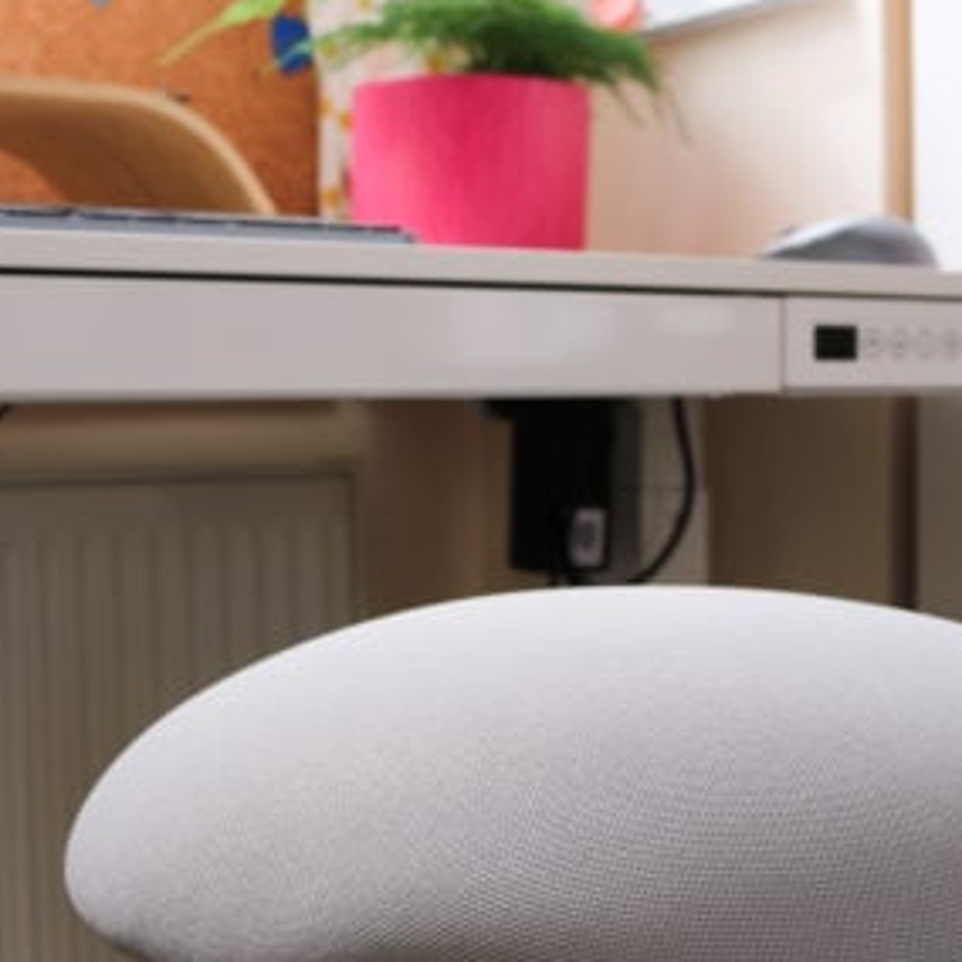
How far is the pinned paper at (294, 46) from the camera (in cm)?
172.8
